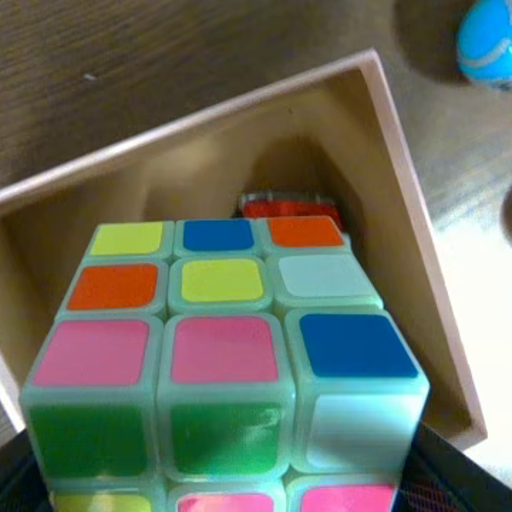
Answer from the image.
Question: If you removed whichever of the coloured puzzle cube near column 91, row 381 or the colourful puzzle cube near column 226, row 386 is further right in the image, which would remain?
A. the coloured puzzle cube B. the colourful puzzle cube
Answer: A. the coloured puzzle cube

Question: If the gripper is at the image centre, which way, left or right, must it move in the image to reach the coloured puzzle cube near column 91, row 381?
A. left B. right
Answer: A. left

